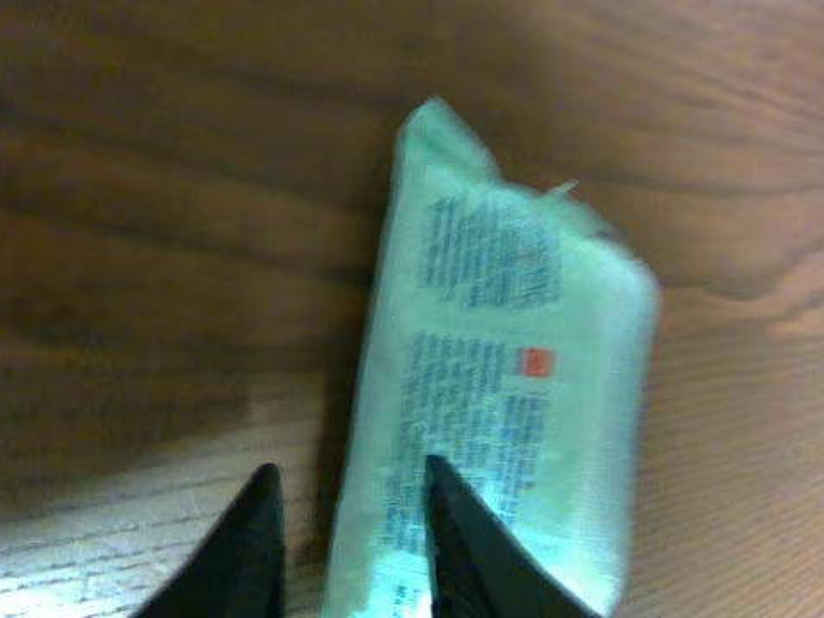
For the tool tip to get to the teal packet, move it 3.4 cm to the right, 2.7 cm up and 2.6 cm forward.
